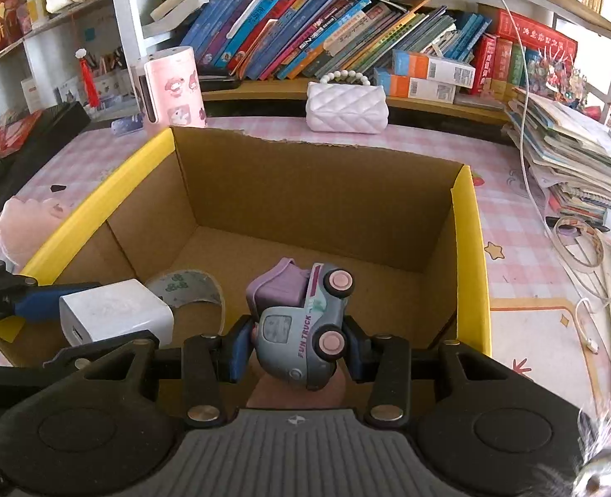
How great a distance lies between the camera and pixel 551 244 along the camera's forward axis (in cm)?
29.6

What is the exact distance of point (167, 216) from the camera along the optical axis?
0.260 metres

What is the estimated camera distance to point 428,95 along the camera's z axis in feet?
1.555

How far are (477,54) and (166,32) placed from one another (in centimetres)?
58.6

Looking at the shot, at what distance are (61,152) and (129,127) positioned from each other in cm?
19.1

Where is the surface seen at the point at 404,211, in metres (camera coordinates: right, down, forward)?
(0.074, -0.028, 0.225)

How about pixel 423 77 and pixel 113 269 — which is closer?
pixel 113 269

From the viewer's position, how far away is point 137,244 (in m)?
0.227

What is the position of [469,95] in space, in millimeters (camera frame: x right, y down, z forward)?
(315, -290, 482)

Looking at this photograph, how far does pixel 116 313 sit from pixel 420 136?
486mm

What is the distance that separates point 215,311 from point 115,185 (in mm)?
127

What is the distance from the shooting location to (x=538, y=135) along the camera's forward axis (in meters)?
0.313

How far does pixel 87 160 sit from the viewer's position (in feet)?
1.481

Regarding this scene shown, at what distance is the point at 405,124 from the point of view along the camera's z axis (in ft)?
1.660

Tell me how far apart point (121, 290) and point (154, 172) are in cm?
12.1

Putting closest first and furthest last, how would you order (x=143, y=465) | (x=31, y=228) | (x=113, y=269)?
1. (x=143, y=465)
2. (x=113, y=269)
3. (x=31, y=228)

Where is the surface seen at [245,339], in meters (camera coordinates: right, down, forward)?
(-0.022, 0.034, 0.113)

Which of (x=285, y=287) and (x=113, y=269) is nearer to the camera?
(x=285, y=287)

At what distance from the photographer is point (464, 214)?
166 mm

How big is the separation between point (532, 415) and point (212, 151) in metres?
0.255

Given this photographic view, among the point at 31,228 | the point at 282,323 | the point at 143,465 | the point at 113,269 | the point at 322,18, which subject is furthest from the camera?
the point at 322,18

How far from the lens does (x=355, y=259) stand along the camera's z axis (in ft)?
0.922

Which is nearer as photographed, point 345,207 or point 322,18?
point 345,207
